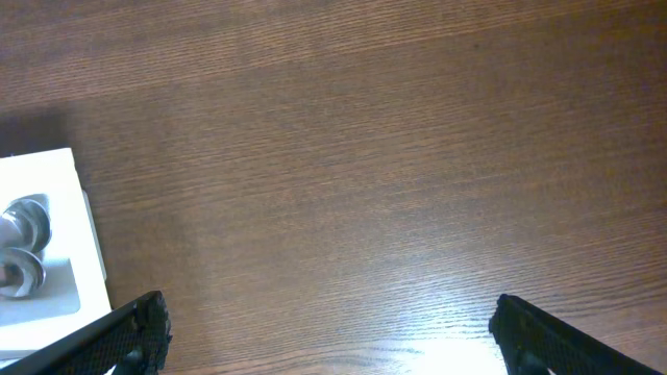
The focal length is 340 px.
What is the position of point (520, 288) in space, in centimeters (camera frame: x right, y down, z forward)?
(17.2, 9.2, 30.4)

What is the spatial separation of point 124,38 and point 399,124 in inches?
9.56

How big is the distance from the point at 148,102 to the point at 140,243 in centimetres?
12.0

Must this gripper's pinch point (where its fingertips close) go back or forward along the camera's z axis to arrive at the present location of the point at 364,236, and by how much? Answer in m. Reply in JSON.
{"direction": "forward", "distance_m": 0.201}

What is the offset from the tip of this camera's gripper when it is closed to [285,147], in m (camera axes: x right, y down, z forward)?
(-0.039, -0.068, 0.195)

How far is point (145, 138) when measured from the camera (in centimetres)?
28.4

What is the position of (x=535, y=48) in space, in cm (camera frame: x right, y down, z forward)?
(18.1, -12.2, 29.6)

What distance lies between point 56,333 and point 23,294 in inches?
1.51

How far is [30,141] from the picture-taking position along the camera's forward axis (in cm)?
28.0

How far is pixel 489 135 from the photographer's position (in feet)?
0.975

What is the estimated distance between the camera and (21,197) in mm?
250

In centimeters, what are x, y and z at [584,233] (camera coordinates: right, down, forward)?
(23.1, 4.3, 30.5)

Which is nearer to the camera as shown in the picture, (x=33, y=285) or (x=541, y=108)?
(x=33, y=285)

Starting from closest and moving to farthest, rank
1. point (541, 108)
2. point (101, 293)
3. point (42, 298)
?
point (101, 293) → point (42, 298) → point (541, 108)

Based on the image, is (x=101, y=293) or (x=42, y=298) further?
(x=42, y=298)

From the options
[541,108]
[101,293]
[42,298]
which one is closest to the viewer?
[101,293]

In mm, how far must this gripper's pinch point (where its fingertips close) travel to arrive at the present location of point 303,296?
211

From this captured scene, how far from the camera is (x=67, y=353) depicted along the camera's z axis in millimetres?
61

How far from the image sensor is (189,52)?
0.928ft

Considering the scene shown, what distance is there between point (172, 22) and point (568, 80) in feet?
1.140

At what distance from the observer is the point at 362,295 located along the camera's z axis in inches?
11.73

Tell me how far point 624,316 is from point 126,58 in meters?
0.498

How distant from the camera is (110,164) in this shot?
0.284 m

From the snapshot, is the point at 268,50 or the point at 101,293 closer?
the point at 101,293

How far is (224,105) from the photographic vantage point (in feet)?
0.938

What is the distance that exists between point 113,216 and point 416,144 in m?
0.267

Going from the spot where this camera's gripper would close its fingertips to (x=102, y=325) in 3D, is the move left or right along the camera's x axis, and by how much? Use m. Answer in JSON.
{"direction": "left", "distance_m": 0.048}
